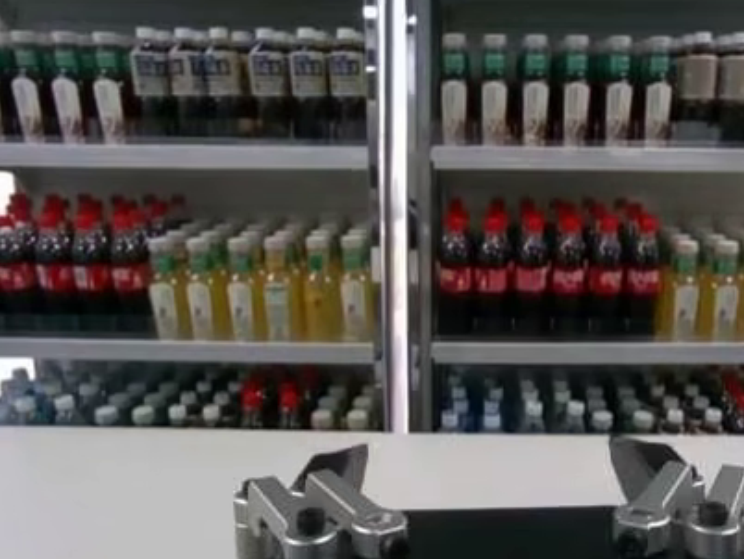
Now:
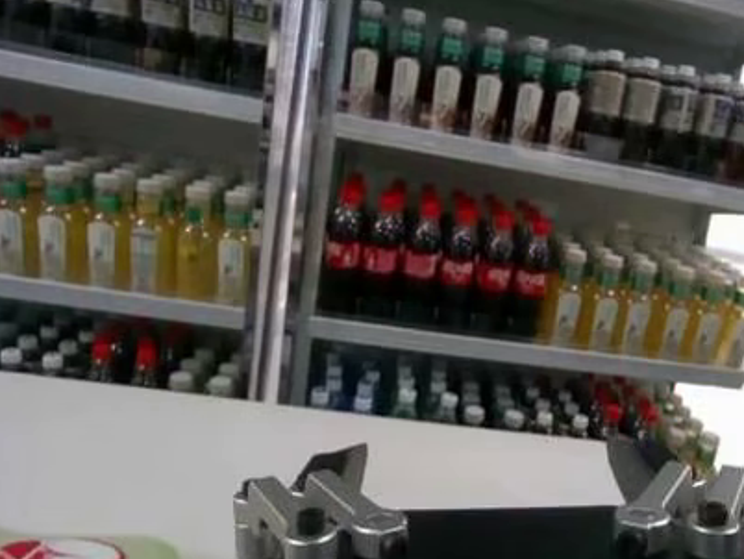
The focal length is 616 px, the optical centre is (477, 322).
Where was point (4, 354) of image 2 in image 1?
[172, 410]
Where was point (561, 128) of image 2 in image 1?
[656, 121]
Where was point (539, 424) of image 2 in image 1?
[670, 423]
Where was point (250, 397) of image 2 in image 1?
[384, 427]
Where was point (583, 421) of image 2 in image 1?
[717, 414]
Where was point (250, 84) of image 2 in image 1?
[353, 134]
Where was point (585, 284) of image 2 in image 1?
[700, 274]
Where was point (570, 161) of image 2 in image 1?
[669, 153]
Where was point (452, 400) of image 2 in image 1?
[578, 408]
